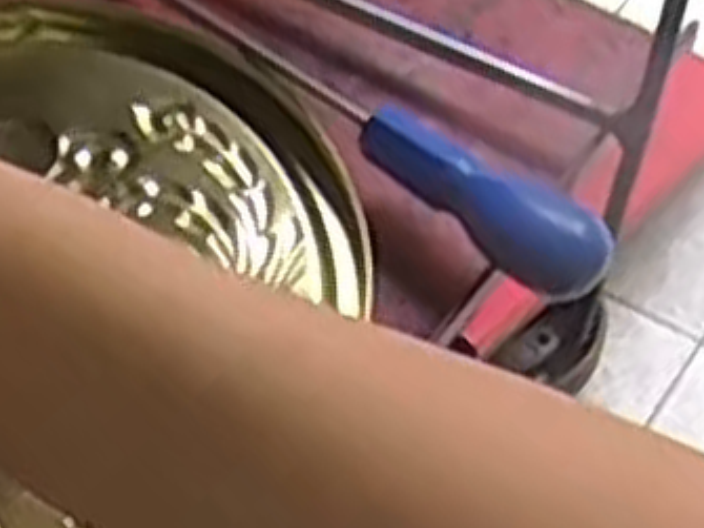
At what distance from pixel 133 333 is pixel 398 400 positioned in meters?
0.05

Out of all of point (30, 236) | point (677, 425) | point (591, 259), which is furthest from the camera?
point (677, 425)

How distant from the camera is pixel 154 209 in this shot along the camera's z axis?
51.0 centimetres

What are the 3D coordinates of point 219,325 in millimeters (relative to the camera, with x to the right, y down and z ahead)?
(-25, 11, 287)

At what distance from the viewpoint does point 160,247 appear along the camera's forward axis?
0.961 feet

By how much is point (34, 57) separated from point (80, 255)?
0.28m

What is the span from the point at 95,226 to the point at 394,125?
0.724ft

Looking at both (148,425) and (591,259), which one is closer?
(148,425)

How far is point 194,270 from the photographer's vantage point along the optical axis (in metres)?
0.29

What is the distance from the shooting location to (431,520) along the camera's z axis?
0.28 m

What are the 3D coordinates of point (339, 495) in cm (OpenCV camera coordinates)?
(-0.2, 4.2, 27.9)

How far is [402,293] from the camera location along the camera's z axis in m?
0.50

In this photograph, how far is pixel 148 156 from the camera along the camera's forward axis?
1.720ft

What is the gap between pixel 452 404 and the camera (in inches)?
11.44

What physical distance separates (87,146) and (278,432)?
26.7 centimetres

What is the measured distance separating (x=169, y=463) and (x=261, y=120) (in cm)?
25.8

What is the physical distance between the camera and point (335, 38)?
1.823 ft

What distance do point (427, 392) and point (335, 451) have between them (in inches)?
0.89

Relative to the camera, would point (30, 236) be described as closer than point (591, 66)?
Yes

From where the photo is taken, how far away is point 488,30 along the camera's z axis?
55.2 centimetres

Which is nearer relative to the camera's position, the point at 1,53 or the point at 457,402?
the point at 457,402

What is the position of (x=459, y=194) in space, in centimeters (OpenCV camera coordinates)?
(3.3, -2.1, 47.8)

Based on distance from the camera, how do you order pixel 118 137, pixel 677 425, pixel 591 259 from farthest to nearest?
pixel 677 425 → pixel 118 137 → pixel 591 259
